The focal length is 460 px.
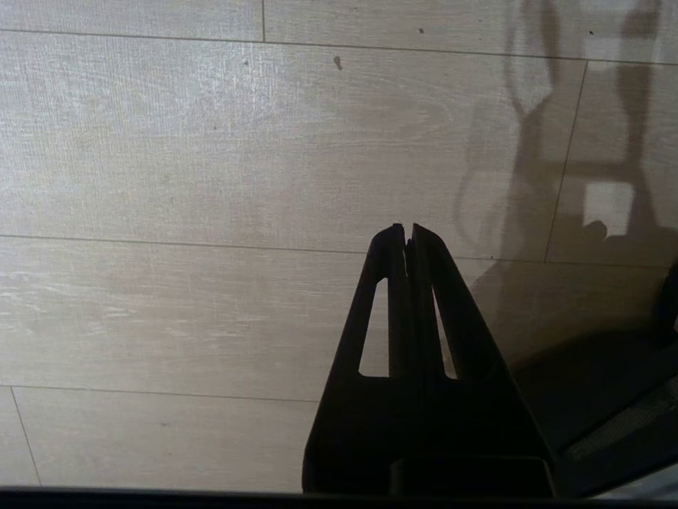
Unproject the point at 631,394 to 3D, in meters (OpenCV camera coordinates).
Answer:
(0.206, 0.098, 0.307)

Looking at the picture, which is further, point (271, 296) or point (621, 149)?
point (271, 296)

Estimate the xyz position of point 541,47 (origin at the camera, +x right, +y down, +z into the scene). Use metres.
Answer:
(0.178, -0.181, 0.392)

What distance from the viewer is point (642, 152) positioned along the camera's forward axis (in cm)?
41.8

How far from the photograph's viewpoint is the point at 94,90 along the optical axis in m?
0.43

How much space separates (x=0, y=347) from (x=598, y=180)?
68.1 cm

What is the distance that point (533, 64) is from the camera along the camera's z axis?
39.7 cm

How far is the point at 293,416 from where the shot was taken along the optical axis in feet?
1.85

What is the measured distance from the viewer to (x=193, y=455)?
601mm

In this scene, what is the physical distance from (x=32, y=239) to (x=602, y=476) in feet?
1.83

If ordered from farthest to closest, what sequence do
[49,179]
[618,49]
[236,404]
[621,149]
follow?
[236,404]
[49,179]
[621,149]
[618,49]

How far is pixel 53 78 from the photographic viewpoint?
1.421 ft

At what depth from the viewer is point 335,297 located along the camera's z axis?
49.9 cm

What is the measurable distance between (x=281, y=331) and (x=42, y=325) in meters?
0.27

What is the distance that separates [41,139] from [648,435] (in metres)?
0.56

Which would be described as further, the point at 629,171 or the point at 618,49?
the point at 629,171

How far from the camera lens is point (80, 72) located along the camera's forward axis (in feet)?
1.41

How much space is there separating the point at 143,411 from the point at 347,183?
1.256ft

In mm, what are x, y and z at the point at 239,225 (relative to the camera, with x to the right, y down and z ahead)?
(-99, -30, 474)

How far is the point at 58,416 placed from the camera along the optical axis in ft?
1.93

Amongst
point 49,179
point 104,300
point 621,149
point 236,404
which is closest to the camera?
point 621,149

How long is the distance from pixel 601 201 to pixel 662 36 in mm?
149

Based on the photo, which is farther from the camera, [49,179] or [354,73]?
[49,179]
